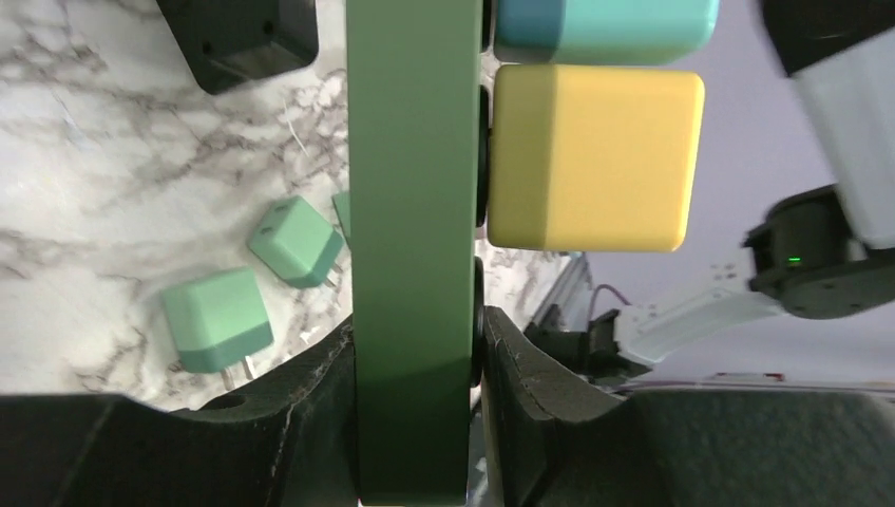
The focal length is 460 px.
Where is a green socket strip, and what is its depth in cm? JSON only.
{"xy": [415, 39], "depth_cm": 8.7}
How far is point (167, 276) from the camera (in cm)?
23.1
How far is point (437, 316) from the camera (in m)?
0.10
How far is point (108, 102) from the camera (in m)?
0.21
